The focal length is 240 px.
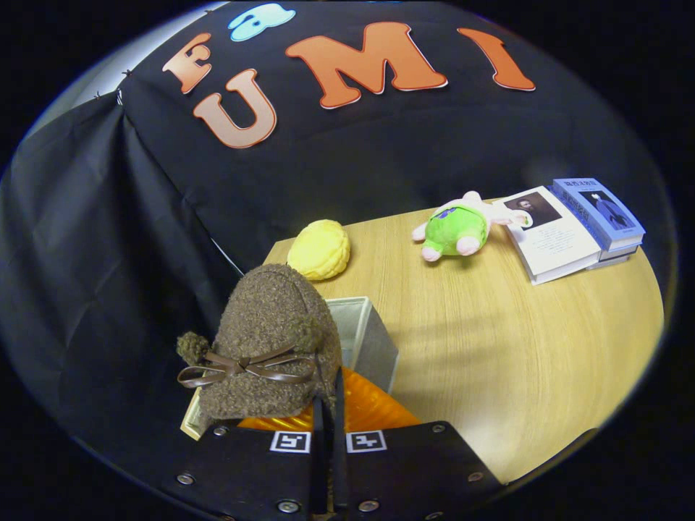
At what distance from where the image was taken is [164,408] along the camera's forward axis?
0.477 metres

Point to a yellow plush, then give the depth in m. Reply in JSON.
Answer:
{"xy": [320, 250], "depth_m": 0.504}

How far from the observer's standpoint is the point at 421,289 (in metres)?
0.434

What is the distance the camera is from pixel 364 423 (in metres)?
0.077

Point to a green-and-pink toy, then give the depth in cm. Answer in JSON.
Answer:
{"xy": [459, 229], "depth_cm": 38.0}

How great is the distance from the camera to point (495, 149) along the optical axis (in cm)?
50.1

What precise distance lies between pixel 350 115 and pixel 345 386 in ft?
2.216

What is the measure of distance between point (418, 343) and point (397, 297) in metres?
0.120

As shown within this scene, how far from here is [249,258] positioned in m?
0.968

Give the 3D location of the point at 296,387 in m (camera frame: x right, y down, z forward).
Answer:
(-0.023, 0.069, 0.096)

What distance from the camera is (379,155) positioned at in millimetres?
607

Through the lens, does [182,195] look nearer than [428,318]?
No

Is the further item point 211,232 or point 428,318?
point 211,232

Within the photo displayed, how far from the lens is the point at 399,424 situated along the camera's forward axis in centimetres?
7.5

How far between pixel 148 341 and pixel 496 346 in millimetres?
954

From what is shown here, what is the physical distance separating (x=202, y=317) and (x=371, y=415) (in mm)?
920

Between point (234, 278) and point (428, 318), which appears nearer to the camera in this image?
point (428, 318)

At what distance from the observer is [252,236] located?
2.930 feet

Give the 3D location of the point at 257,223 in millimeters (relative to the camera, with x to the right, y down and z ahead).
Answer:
(-340, -163, 849)
